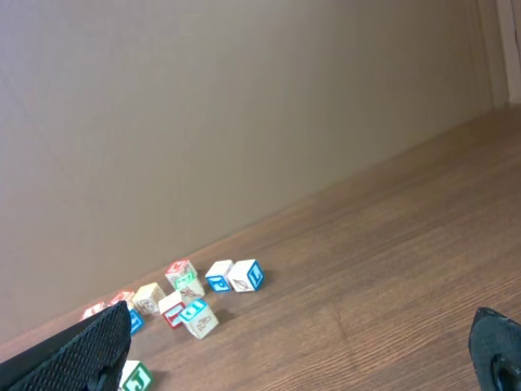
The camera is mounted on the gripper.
How far is the pale wooden cube at 199,318 beyond where the jaws currently end, along the gripper axis? Roughly is fine. 9 inches
How far sideways must you move the gripper to be aligned with the pale wooden cube at 199,318? Roughly is fine. Left by 5 inches
